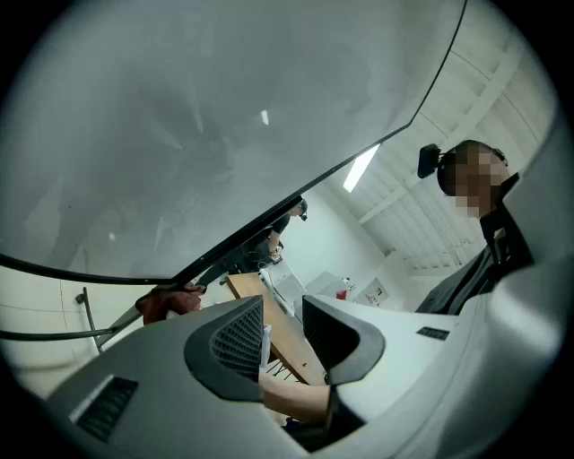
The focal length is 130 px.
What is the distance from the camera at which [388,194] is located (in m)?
1.82

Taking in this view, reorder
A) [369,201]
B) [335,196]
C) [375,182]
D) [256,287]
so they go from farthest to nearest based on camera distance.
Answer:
[335,196] > [369,201] > [375,182] > [256,287]

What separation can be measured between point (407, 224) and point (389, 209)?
39.5cm

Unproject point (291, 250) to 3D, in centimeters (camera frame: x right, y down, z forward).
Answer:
(14.4, 46.1, 246.5)

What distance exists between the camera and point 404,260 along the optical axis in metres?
2.15

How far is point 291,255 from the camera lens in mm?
2438

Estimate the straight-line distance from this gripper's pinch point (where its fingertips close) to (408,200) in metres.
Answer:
2.32

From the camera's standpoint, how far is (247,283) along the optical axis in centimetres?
86.1

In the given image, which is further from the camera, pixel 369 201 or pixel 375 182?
pixel 369 201

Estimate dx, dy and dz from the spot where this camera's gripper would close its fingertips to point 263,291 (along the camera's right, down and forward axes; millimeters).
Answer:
(-180, 495, 934)

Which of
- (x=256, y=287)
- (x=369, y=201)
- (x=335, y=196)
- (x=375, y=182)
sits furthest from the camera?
(x=335, y=196)

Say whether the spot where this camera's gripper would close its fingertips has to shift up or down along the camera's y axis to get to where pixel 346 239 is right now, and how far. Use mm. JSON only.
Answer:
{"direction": "down", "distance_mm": 220}

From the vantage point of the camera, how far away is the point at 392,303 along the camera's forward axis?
6.310 feet

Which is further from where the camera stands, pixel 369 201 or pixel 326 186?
pixel 326 186

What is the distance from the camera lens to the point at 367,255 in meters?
2.33

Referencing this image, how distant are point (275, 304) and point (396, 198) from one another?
213.4 centimetres

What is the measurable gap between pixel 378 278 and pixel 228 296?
8.357ft

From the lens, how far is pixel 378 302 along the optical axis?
1.95 meters

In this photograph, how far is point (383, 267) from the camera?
84.59 inches

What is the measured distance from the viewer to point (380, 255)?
2.32 meters

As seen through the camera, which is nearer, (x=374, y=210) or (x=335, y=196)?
(x=374, y=210)

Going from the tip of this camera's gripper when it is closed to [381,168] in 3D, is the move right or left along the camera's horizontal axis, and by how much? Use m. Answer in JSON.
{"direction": "right", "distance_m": 1.449}

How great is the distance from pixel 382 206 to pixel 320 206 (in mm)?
1169

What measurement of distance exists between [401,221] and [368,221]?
740mm

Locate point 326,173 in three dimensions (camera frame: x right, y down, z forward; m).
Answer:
(0.089, -0.112, 0.271)

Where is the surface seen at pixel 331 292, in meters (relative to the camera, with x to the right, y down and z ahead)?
(0.673, 0.958, 1.752)

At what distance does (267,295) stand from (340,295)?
47.50 inches
